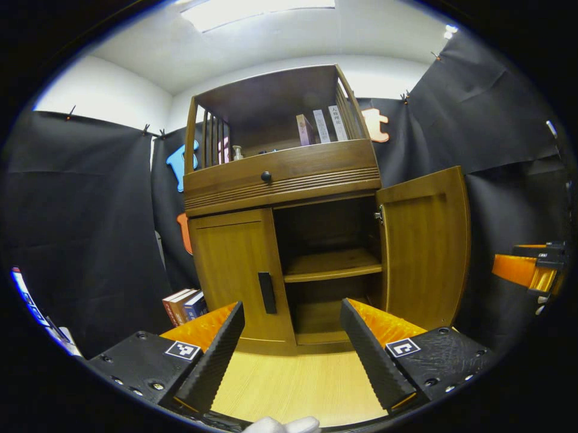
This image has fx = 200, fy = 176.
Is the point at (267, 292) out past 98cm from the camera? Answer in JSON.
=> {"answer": false}
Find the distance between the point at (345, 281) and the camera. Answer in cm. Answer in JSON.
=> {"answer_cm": 79.4}
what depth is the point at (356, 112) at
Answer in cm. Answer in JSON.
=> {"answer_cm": 44.2}
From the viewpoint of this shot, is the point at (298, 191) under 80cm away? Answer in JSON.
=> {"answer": true}
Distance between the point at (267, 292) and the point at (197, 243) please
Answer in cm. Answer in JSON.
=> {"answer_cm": 25.5}
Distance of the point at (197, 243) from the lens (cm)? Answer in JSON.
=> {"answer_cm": 50.9}
